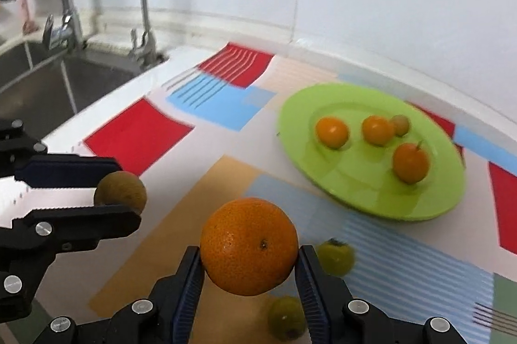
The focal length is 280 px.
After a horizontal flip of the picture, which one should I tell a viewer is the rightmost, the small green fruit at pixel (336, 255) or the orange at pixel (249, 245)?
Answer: the orange
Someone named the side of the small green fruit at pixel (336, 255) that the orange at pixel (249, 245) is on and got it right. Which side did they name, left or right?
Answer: left
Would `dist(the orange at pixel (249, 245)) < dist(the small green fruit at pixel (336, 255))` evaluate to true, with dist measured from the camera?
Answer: yes
